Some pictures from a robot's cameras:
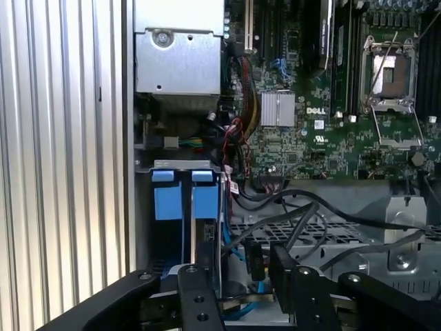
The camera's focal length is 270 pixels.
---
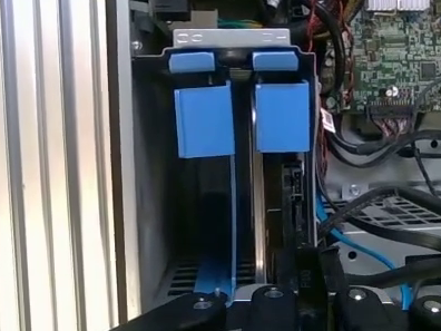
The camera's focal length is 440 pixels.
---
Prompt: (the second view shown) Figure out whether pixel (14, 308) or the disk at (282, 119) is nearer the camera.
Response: The disk at (282, 119), it seems.

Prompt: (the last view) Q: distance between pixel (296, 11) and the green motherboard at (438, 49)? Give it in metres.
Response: ~0.121 m

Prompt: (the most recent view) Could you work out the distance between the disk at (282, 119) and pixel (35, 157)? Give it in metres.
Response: Around 0.222 m.

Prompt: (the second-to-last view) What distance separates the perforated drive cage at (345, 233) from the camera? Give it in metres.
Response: Approximately 0.332 m.

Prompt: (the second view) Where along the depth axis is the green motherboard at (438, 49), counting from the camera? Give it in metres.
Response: Maybe 0.294 m.

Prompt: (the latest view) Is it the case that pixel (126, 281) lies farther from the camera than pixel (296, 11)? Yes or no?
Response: No

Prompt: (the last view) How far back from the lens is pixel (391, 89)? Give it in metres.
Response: Roughly 0.297 m from the viewpoint.

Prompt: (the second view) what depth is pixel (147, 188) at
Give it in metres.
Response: About 0.186 m from the camera.

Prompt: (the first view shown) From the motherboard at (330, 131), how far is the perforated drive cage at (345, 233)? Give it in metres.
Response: Roughly 0.134 m in a straight line.

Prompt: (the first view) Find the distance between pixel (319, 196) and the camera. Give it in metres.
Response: The camera is 0.388 m from pixel (319, 196).

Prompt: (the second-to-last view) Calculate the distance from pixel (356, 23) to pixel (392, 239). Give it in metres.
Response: My estimate is 0.272 m.

